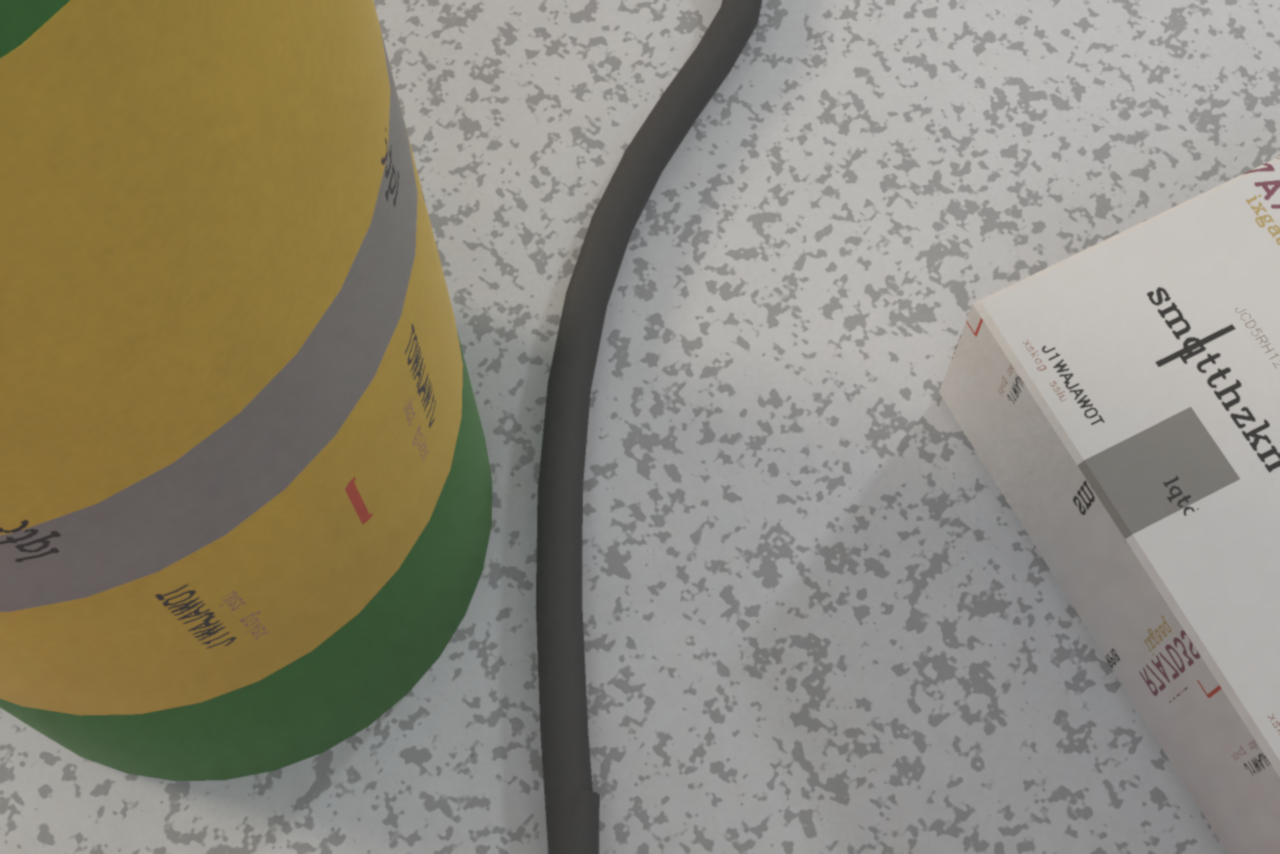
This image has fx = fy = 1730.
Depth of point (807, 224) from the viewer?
10.1 in
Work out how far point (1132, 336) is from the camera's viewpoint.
8.5 in
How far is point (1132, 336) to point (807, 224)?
2.3 in
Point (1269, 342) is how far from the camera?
8.5 in
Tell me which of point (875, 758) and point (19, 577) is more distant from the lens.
point (875, 758)
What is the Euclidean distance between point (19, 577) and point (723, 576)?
4.4 in
